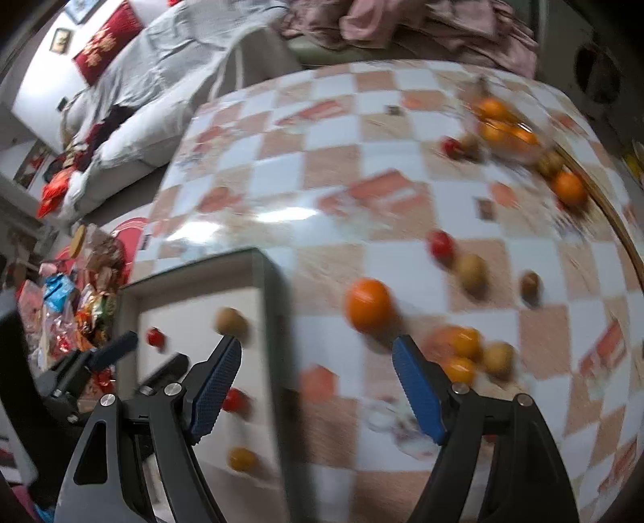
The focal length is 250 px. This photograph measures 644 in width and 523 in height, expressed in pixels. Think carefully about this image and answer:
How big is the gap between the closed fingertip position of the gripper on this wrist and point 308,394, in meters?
0.08

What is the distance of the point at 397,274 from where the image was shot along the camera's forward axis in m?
0.19

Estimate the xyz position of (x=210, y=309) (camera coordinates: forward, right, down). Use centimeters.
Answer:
(22.8, -10.4, 3.5)

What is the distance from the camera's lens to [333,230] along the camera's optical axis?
222mm

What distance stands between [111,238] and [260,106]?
2.207 ft

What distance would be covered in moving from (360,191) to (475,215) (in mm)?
115

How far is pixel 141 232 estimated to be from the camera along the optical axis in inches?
25.23

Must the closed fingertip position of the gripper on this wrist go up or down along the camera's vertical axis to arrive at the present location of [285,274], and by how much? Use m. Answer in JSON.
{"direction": "up", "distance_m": 0.036}

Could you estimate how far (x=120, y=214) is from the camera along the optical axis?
1.34 m

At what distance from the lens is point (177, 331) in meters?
0.23

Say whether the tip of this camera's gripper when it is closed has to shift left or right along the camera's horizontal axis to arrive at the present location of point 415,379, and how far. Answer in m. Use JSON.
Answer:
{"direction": "right", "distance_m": 0.038}

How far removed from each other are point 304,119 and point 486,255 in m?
0.28

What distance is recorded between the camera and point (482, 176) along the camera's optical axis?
0.648ft

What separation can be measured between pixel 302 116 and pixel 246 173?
0.387 ft

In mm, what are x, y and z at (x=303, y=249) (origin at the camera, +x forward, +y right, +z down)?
(224, -12, -23)

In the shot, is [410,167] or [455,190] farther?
[410,167]

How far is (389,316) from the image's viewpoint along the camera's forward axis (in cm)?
15.8

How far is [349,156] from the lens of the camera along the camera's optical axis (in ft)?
0.81

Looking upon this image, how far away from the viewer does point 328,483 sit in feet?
0.49

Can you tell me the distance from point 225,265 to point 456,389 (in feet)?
0.68

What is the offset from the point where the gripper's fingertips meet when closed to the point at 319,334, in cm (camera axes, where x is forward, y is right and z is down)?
(6.6, 0.2, 1.2)

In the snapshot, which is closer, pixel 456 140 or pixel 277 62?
pixel 456 140

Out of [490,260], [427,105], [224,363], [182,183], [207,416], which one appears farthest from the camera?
[182,183]

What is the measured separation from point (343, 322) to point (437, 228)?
0.12 meters

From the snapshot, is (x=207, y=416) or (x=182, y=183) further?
(x=182, y=183)

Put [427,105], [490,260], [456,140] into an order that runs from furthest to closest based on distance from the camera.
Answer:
[427,105], [456,140], [490,260]

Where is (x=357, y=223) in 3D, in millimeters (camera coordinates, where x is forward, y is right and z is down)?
(218, 37, -46)
